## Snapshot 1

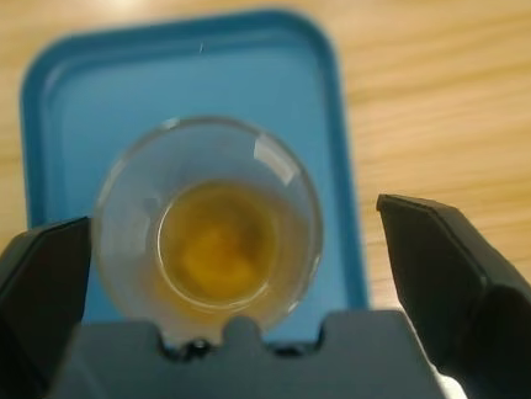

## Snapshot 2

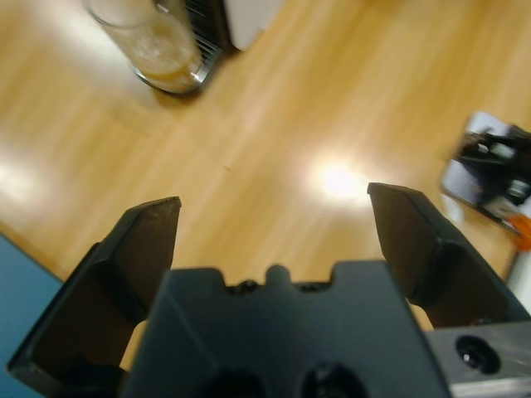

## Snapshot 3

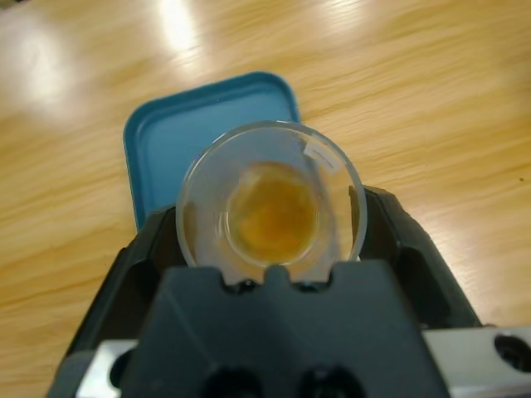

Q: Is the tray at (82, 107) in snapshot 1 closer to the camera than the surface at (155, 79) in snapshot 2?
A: yes
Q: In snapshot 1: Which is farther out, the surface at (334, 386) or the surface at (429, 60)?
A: the surface at (429, 60)
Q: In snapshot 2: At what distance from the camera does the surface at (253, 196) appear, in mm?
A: 280 millimeters
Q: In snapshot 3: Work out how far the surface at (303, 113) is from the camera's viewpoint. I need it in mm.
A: 241 millimeters
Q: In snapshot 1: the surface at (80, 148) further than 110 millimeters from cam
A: yes
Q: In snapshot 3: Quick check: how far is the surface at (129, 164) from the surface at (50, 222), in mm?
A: 113 millimeters
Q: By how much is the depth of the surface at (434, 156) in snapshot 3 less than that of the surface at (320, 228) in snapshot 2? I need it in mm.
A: 55 millimeters
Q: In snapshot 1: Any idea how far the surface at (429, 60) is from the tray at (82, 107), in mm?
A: 199 millimeters
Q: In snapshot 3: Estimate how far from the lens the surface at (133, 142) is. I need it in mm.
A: 259 millimeters
